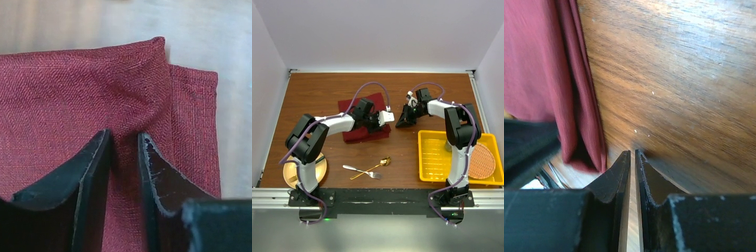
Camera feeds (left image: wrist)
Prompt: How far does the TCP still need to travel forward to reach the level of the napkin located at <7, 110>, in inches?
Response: Around 0.8 in to go.

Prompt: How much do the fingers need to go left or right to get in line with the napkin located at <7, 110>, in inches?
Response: 2.6 in to the left to line up with the napkin located at <7, 110>.

